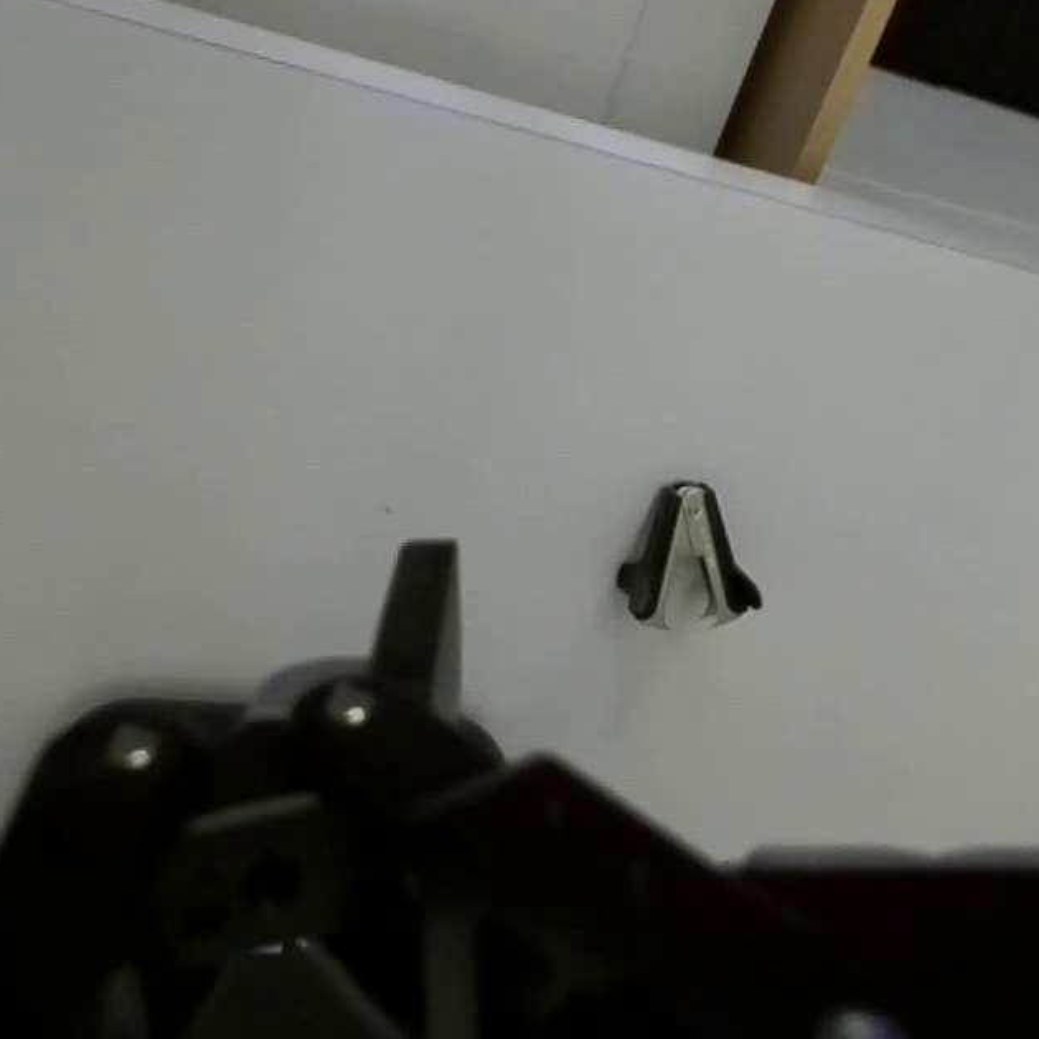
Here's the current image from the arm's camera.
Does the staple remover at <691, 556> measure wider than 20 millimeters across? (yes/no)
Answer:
yes
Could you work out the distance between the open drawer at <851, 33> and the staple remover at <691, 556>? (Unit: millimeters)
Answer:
They're about 196 millimeters apart.
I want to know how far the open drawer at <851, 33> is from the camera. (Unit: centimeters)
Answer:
About 43 centimeters.
